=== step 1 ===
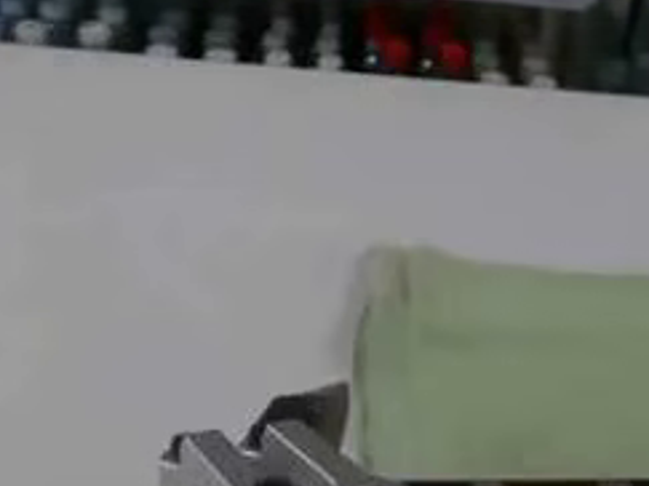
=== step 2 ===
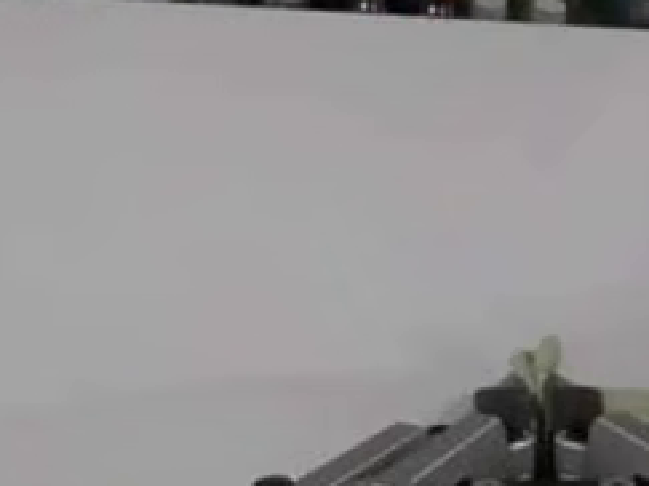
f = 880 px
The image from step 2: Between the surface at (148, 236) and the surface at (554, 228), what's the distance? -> Around 4.9 inches.
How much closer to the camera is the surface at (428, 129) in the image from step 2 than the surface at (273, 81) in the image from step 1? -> 10.3 inches.
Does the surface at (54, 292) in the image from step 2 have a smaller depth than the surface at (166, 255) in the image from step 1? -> Yes.
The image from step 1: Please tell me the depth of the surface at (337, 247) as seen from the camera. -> Around 17.1 inches.
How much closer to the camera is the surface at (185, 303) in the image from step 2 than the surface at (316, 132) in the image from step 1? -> 11.0 inches.
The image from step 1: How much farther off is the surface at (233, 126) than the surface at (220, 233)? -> Around 3.4 inches.
